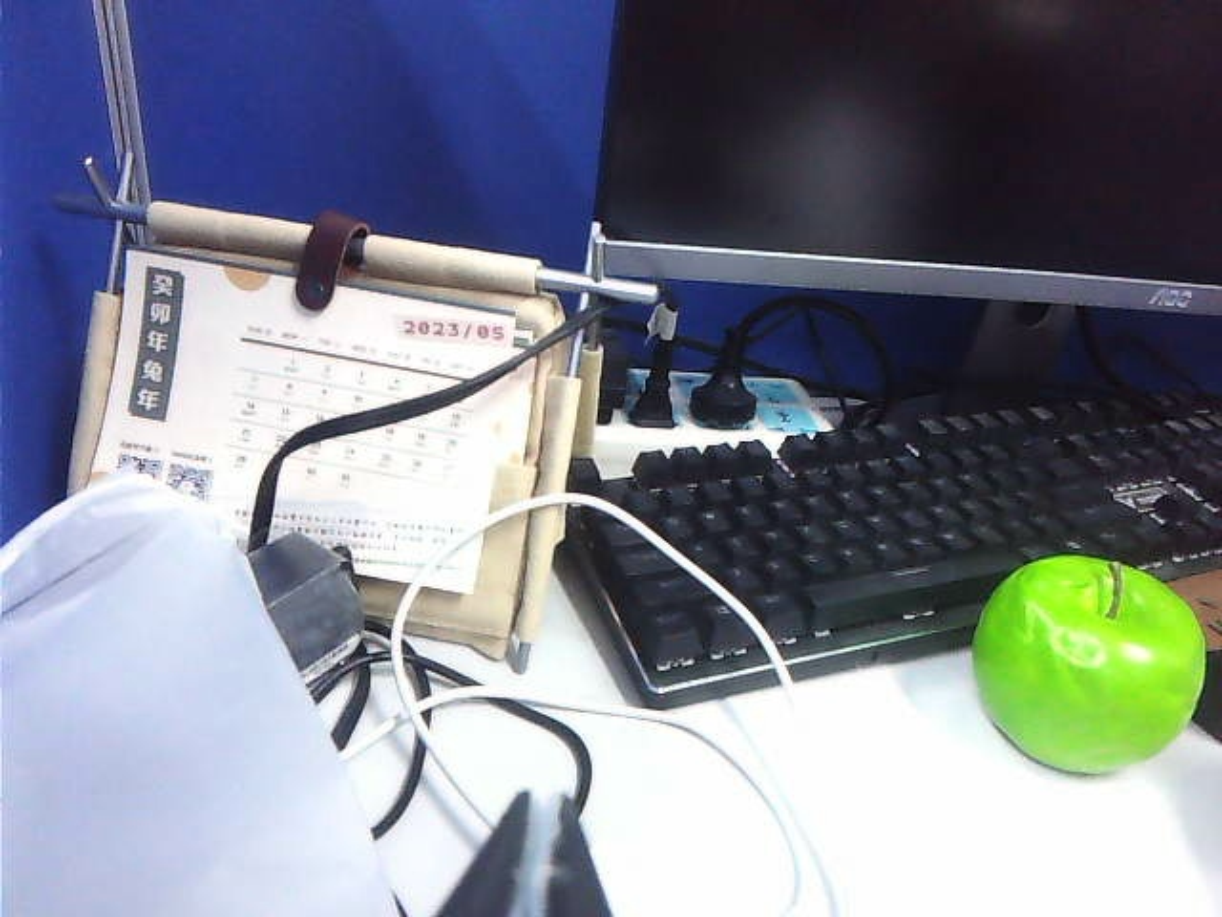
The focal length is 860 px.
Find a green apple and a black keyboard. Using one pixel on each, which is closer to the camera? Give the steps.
Green apple: pixel (1089, 665), depth ~ 31.3 cm
Black keyboard: pixel (896, 526), depth ~ 41.2 cm
Depths: 31.3 < 41.2
Answer: green apple
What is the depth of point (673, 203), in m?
0.391
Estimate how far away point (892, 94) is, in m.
0.386
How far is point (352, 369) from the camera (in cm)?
34.1
